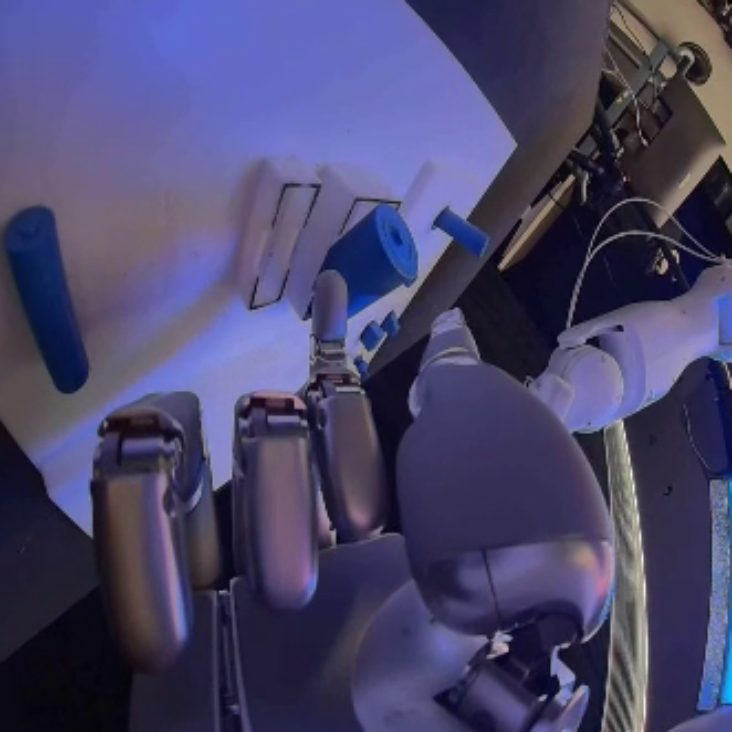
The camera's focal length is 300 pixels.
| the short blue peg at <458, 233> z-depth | 22 centimeters |
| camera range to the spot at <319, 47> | 8 centimeters |
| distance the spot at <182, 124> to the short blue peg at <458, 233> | 21 centimeters |
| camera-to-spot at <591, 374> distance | 28 centimeters |
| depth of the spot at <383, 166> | 15 centimeters |
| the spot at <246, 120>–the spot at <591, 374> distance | 36 centimeters |
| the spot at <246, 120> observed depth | 8 centimeters |
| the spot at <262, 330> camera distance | 18 centimeters |
